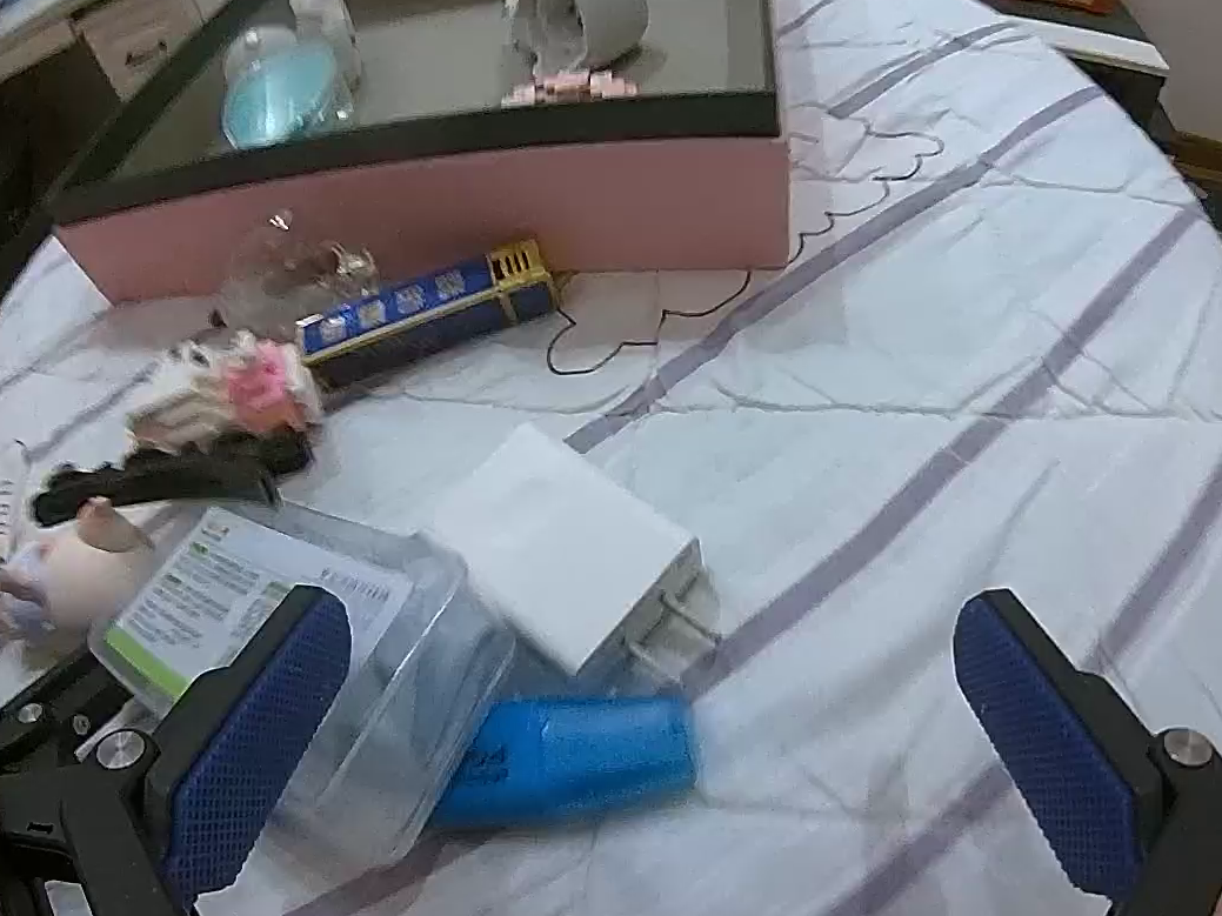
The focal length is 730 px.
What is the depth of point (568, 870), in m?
0.123
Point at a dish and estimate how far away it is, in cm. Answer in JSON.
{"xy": [284, 92], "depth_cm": 25.3}
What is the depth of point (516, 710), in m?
0.135
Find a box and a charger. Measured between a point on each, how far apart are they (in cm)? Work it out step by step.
Box: at (448, 198), depth ≈ 20.1 cm
Charger: at (572, 562), depth ≈ 14.6 cm
Difference in the image plane ≈ 10.1 cm
Depth difference = 20.1 − 14.6 = 5.5 cm
Total distance = √(difference in the image plane² + depth difference²) = √(10.1² + 5.5²) = 11.5 cm
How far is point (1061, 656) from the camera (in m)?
0.082
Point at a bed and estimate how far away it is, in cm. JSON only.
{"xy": [956, 339], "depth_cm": 18.8}
